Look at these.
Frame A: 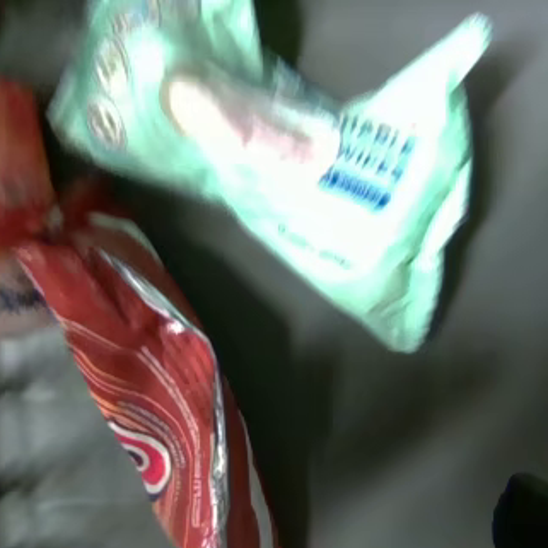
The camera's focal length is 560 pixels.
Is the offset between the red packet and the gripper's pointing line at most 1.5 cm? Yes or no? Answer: No.
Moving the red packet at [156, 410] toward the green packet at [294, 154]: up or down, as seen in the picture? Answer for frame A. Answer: up
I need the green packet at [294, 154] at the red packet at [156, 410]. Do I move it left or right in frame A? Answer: left
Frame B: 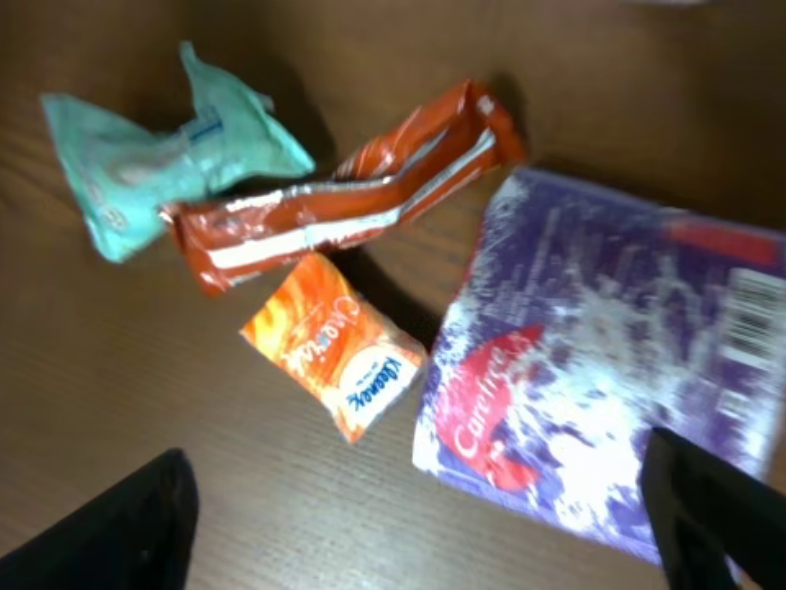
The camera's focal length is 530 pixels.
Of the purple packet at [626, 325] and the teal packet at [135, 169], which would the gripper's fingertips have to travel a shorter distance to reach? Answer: purple packet
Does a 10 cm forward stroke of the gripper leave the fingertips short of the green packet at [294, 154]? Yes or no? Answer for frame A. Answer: No.
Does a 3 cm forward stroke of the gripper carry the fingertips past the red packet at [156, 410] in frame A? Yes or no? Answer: No.
